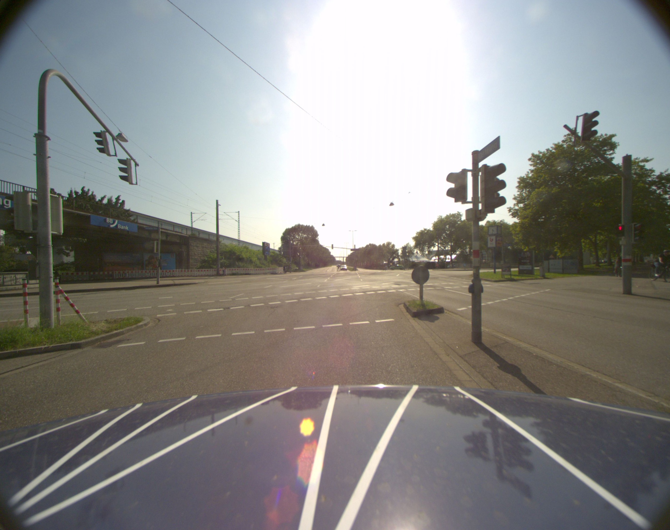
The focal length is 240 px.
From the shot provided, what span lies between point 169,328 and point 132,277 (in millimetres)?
32413

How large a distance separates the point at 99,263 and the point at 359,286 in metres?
34.4

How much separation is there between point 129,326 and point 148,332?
0.62 metres

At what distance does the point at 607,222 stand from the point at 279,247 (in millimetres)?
59697

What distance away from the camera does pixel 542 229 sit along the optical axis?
29707mm

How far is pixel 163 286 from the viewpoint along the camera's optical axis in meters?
17.0

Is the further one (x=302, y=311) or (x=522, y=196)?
(x=522, y=196)

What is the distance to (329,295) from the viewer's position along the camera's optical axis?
12.0 metres

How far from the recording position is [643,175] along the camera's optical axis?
25.5 m

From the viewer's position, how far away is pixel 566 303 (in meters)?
9.52

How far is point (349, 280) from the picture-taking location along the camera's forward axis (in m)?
20.0

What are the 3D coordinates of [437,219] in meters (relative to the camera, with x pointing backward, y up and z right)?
(-79.54, 16.35, 34.21)

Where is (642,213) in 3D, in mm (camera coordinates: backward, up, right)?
(-26480, 6095, 34501)

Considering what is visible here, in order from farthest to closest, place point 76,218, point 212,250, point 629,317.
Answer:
point 212,250 → point 76,218 → point 629,317

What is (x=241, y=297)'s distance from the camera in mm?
11829

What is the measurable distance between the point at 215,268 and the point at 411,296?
35724 mm

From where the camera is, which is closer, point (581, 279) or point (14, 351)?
point (14, 351)

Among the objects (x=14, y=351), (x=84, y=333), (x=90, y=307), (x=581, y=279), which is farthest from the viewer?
(x=581, y=279)

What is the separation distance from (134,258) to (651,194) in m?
61.2

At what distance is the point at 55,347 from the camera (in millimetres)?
4688

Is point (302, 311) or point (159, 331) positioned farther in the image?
point (302, 311)

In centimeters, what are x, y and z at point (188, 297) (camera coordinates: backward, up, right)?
(-1203, -155, -758)

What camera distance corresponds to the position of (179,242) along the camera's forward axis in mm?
35200
